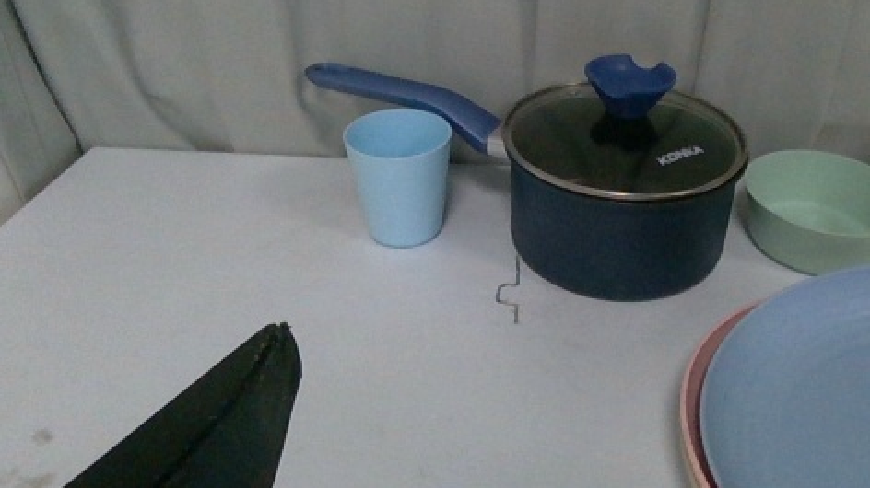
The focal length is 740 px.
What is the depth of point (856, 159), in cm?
62.2
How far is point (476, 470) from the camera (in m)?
0.386
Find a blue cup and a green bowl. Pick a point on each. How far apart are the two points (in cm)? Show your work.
Blue cup: pixel (395, 192), depth ≈ 51.5 cm
Green bowl: pixel (824, 212), depth ≈ 59.0 cm
Gap in the image plane ≈ 33.3 cm
Depth gap = 59.0 − 51.5 = 7.5 cm
Distance = √(gap in the image plane² + depth gap²) = √(33.3² + 7.5²) = 34.1 cm
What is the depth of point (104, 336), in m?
0.470
